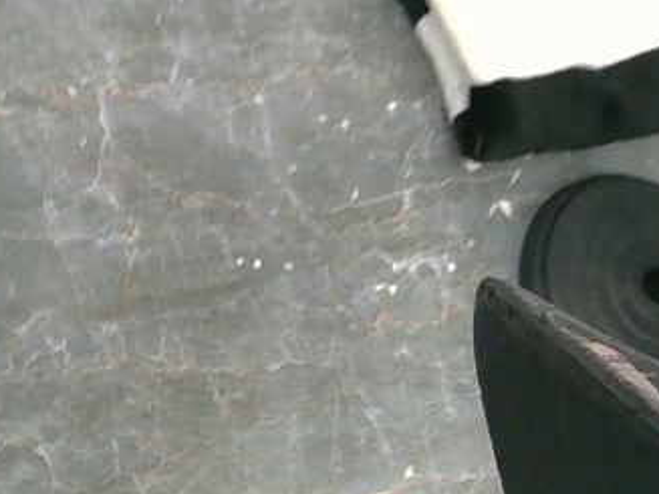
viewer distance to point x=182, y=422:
0.329m
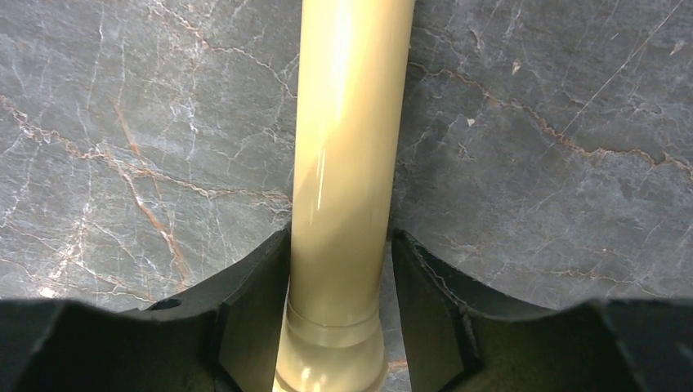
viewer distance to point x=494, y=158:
0.141m
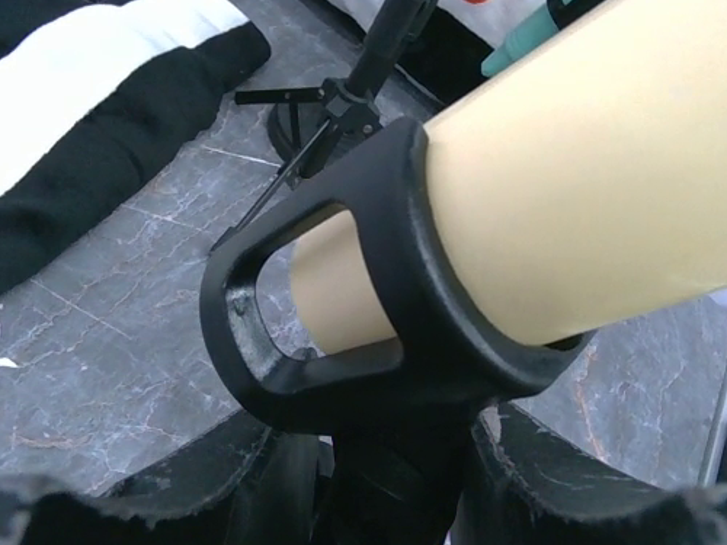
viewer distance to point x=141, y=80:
0.382m
